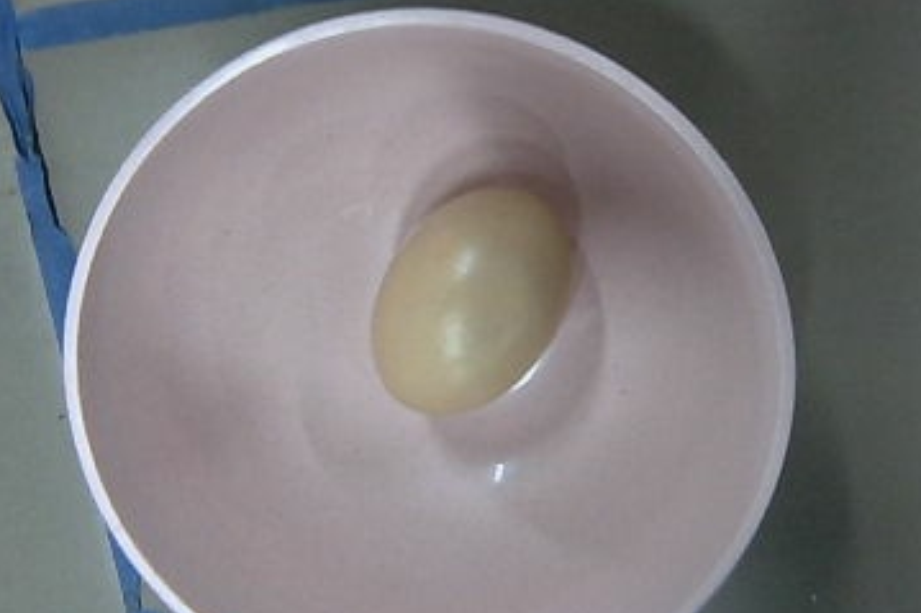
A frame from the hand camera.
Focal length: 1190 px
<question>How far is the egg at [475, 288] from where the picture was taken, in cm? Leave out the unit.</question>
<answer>27.6</answer>
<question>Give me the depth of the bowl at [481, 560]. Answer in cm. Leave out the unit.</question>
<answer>29.7</answer>
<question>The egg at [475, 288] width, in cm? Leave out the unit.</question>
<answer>4.2</answer>
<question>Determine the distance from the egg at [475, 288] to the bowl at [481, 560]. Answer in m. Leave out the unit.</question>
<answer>0.071</answer>
